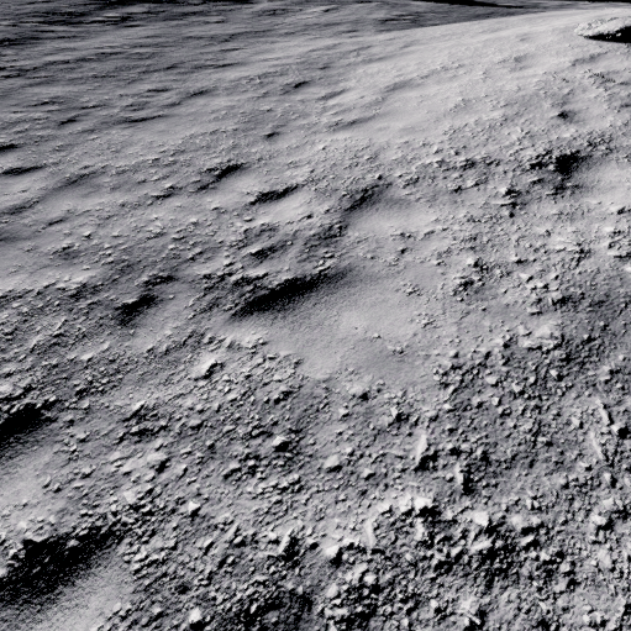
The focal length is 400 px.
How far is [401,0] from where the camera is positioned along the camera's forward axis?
20.3 meters

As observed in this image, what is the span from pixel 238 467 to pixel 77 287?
2566 millimetres

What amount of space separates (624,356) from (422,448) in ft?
4.95

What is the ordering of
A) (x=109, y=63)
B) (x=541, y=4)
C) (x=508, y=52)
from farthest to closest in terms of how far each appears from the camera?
(x=541, y=4)
(x=109, y=63)
(x=508, y=52)

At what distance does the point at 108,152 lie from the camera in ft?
19.7

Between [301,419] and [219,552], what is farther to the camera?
[301,419]

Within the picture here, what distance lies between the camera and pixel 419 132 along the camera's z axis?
5618 millimetres

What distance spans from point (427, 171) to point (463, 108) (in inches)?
78.8

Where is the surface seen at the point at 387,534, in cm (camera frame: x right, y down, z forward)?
(37, 115, 222)

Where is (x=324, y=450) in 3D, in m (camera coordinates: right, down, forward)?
(0.04, 0.83, 2.55)

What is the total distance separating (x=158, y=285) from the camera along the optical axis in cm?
375

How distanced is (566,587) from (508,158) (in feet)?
14.1

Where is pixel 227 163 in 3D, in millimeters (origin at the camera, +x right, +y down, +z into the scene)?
(-1311, -2255, 5618)

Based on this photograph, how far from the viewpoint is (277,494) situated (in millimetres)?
2379

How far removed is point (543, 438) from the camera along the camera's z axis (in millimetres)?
2499

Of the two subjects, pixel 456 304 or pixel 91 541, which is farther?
pixel 456 304

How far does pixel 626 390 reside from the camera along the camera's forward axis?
265 centimetres

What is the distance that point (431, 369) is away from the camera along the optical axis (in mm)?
2844

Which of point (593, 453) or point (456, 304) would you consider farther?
point (456, 304)

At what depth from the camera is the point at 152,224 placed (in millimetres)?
4501

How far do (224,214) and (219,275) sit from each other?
1157 millimetres

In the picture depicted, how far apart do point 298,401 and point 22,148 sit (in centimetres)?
676

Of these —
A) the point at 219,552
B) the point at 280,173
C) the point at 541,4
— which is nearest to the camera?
the point at 219,552
